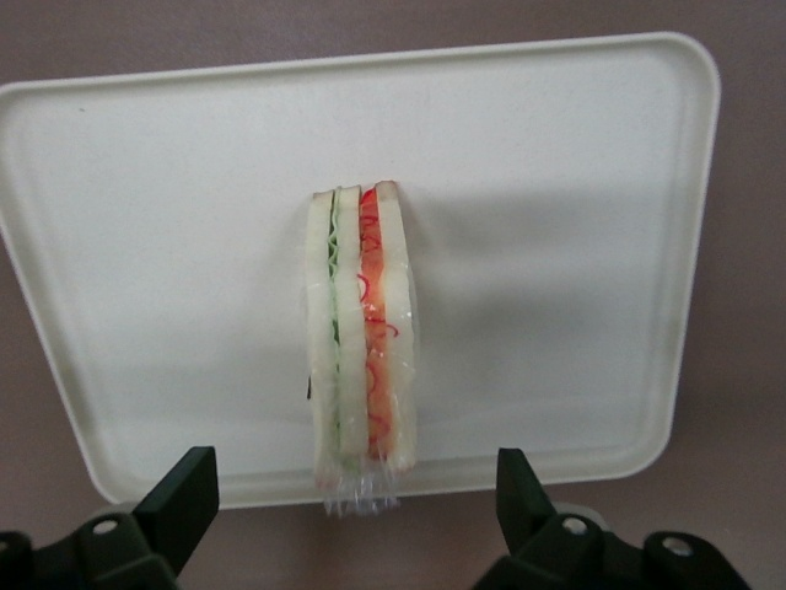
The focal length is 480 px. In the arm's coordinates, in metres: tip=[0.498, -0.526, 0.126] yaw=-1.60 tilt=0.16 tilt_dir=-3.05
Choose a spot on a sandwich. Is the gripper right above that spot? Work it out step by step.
Sandwich: pixel (361, 333)
Going straight down, the gripper lands at: (364, 400)
Offset right in the picture ≈ -0.001 m
Offset up in the picture ≈ 0.026 m
Picture right, in the arm's axes = (cos(yaw), sin(yaw)) = (cos(-1.60), sin(-1.60)) = (-0.029, -1.000)
Picture up, in the arm's axes = (-sin(yaw), cos(yaw)) = (1.000, -0.029)
Move = offset right · picture right + offset up · picture up = -0.001 · (-0.029, -1.000) + 0.026 · (1.000, -0.029) = (0.026, 0.000) m
Goal = tip + move = (0.498, -0.526) + (0.026, 0.000) = (0.524, -0.526) m
Distance to move = √(0.026² + 0.000²) = 0.026 m
Lined up (within 0.02 m)? 0.026 ≥ 0.02, so no
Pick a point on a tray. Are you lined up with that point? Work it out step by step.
Tray: pixel (149, 209)
Going straight down, the gripper lands at: (364, 400)
Offset right in the picture ≈ -0.119 m
Offset up in the picture ≈ 0.069 m
Picture right, in the arm's axes = (cos(yaw), sin(yaw)) = (cos(-1.60), sin(-1.60)) = (-0.029, -1.000)
Picture up, in the arm's axes = (-sin(yaw), cos(yaw)) = (1.000, -0.029)
Move = offset right · picture right + offset up · picture up = -0.119 · (-0.029, -1.000) + 0.069 · (1.000, -0.029) = (0.072, 0.117) m
Goal = tip + move = (0.498, -0.526) + (0.072, 0.117) = (0.570, -0.409) m
Distance to move = √(0.072² + 0.117²) = 0.137 m
Lined up (within 0.02 m)? 0.137 ≥ 0.02, so no
